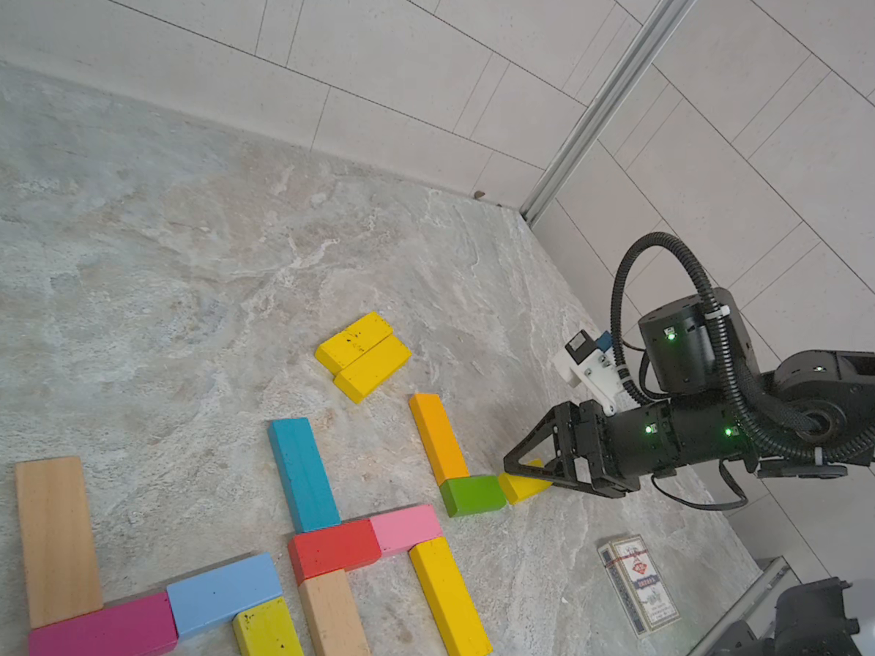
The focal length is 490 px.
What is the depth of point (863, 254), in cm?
64.3
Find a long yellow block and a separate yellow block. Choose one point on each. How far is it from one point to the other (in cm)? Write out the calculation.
Long yellow block: at (433, 423), depth ≈ 47.2 cm
Separate yellow block: at (369, 371), depth ≈ 46.1 cm
Difference across the image ≈ 7.5 cm
Depth difference = 47.2 − 46.1 = 1.1 cm
Distance = √(difference across the image² + depth difference²) = √(7.5² + 1.1²) = 7.6 cm
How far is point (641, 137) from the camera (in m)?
0.840
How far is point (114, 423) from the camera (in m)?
0.323
